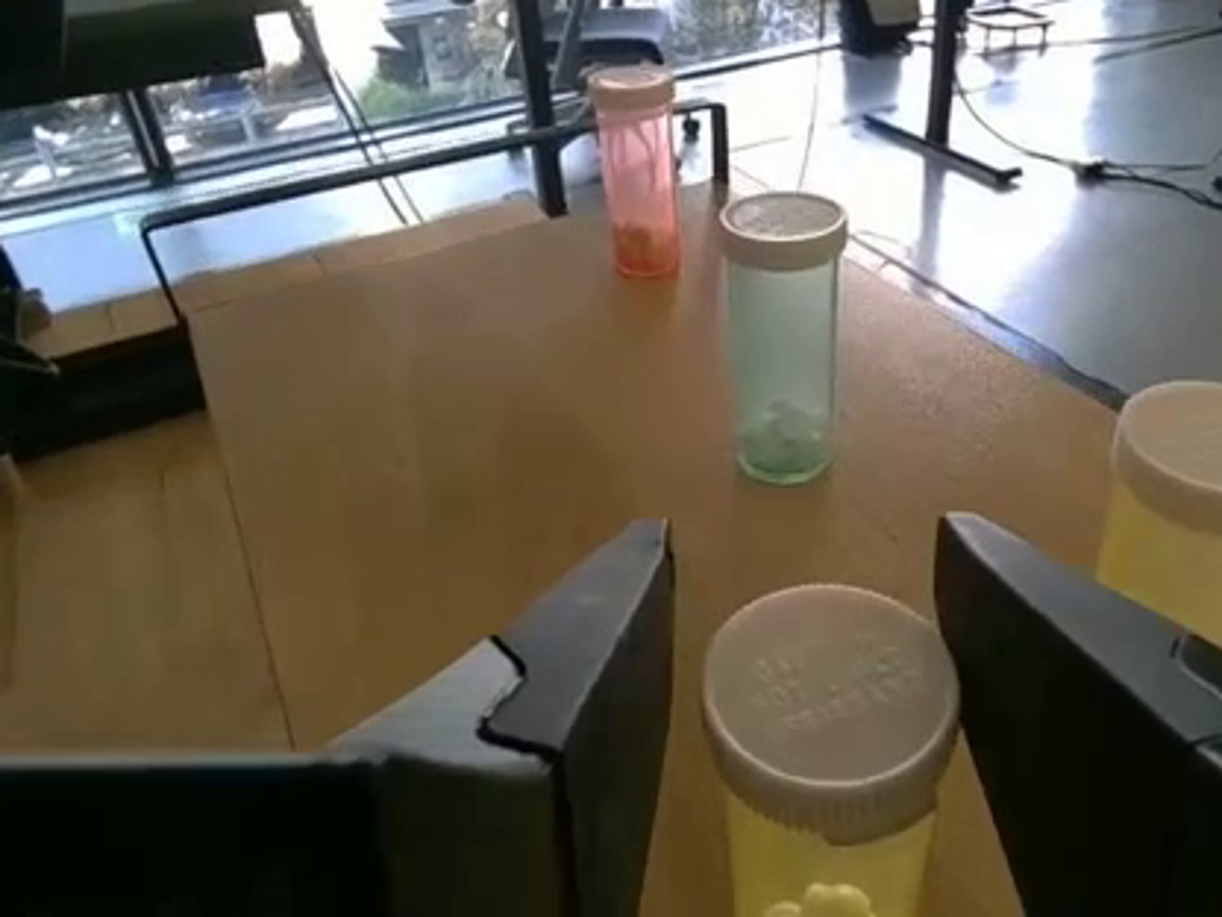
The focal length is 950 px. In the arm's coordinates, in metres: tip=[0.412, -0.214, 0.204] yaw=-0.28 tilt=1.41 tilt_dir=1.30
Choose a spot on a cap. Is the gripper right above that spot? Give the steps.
Cap: at (832, 683)
Where the gripper would land: (815, 892)
Offset right in the picture: about 0.000 m
Offset up in the picture: about -0.019 m (measured parallel to the ground, though from here the point appears above the landing spot)
Picture right, in the arm's axes = (cos(yaw), sin(yaw)) = (cos(-0.28), sin(-0.28)) = (0.961, -0.276)
Picture up, in the arm's axes = (-sin(yaw), cos(yaw)) = (0.276, 0.961)
Move = offset right * picture right + offset up * picture up = 0.000 * (0.961, -0.276) + (-0.019) * (0.276, 0.961) = (-0.005, -0.018) m
Goal = tip + move = (0.412, -0.214) + (-0.005, -0.018) = (0.407, -0.232) m
Distance to move = sqrt((-0.005)^2 + (-0.018)^2) = 0.019 m
Lined up (within 0.02 m)? 0.019 < 0.02, so yes
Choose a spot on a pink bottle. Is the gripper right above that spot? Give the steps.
Pink bottle: at (630, 92)
Where the gripper would land: (815, 892)
Offset right in the picture: about -0.041 m
Offset up in the picture: about 0.200 m
Picture right, in the arm's axes = (cos(yaw), sin(yaw)) = (cos(-0.28), sin(-0.28)) = (0.961, -0.276)
Picture up, in the arm's axes = (-sin(yaw), cos(yaw)) = (0.276, 0.961)
Move = offset right * picture right + offset up * picture up = -0.041 * (0.961, -0.276) + 0.200 * (0.276, 0.961) = (0.016, 0.204) m
Goal = tip + move = (0.412, -0.214) + (0.016, 0.204) = (0.428, -0.010) m
Distance to move = sqrt(0.016^2 + 0.204^2) = 0.205 m
Lined up (within 0.02 m)? 0.205 >= 0.02, so no
